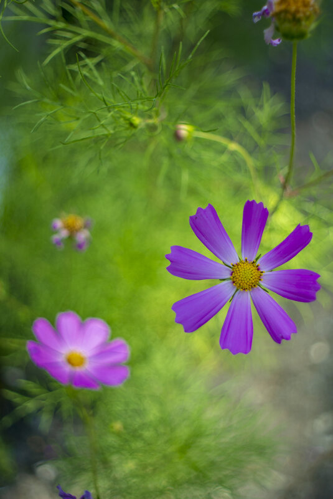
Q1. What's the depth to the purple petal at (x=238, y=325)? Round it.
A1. Roughly 11 in.

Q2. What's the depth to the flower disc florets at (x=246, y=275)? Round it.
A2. Roughly 12 in.

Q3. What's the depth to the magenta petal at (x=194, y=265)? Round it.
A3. Roughly 11 in.

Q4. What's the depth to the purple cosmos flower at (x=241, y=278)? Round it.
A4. Roughly 12 in.

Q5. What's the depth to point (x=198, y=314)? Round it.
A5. Roughly 11 in.

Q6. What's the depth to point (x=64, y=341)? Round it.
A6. Roughly 17 in.

